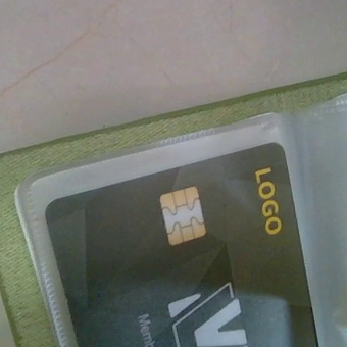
wrist view, how much up or down to line the jaws with the black VIP card located at (x=213, y=270) (metres)? Roughly is fine.
Answer: Should be 0.01 metres up.
Which way is the black VIP card located at (x=213, y=270), left or right of the gripper jaws?
Answer: From what I can see, right.
Please report the distance between the lens and the black VIP card located at (x=213, y=270). I need it in metres. Roughly is fine.
Answer: Its depth is about 0.09 metres.
